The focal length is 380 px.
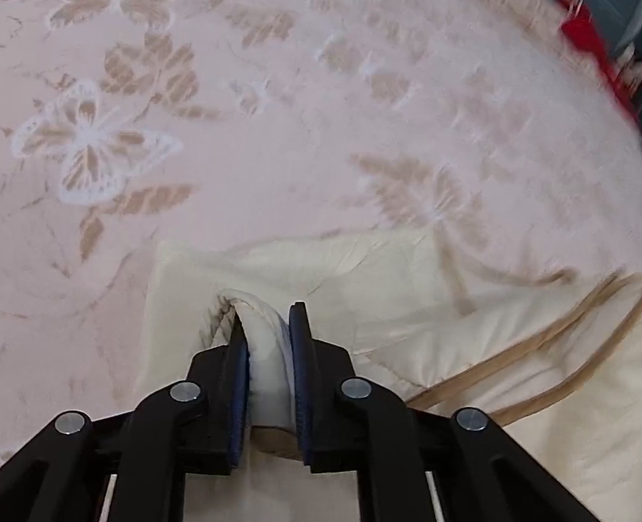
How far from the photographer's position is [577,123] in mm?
697

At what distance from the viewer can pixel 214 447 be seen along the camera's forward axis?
0.068m

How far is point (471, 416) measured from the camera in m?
0.075

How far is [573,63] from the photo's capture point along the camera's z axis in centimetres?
109.8

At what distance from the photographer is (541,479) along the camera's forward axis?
55 millimetres

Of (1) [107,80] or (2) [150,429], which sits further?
(1) [107,80]

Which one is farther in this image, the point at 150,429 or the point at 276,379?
the point at 276,379

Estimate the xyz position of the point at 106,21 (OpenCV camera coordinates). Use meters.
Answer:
(-0.203, -0.230, 0.270)

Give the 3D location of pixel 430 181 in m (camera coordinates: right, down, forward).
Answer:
(0.104, -0.072, 0.341)

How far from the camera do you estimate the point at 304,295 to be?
223 mm

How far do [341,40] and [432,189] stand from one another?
22.9 centimetres

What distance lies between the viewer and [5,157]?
179mm

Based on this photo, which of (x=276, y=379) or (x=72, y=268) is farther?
(x=72, y=268)

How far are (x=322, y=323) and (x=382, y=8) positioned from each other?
56.3 cm

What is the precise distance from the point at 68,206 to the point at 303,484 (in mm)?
209

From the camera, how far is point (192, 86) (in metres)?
0.275

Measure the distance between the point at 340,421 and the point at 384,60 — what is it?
0.458 m

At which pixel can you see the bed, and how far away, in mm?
(206, 95), 276 mm
